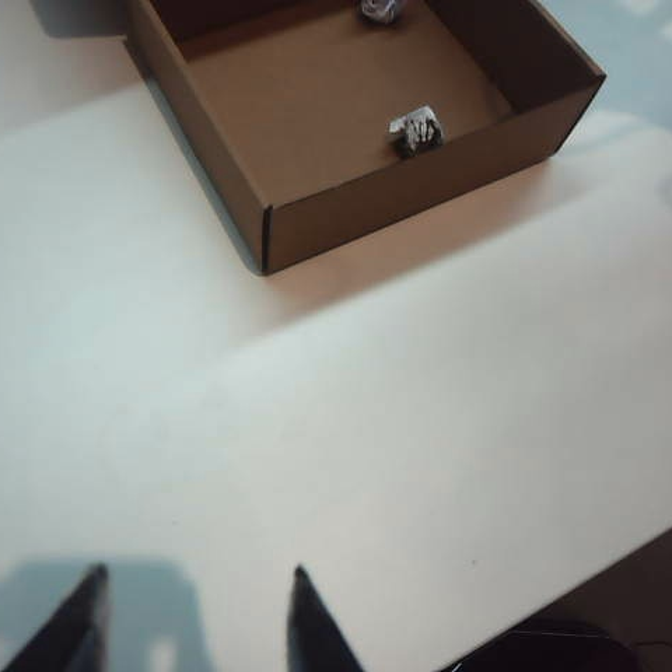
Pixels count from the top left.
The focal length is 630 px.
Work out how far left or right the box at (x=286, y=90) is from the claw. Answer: Probably 0.8 inches to the right.
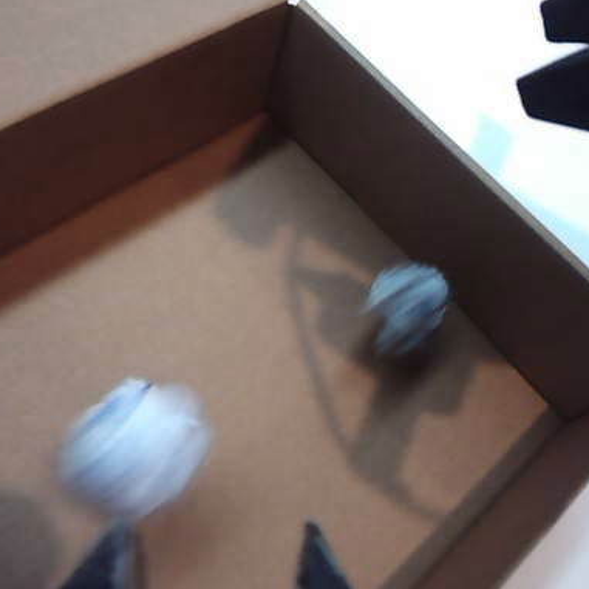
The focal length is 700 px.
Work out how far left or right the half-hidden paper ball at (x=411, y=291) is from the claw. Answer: Probably 2.1 inches to the right.
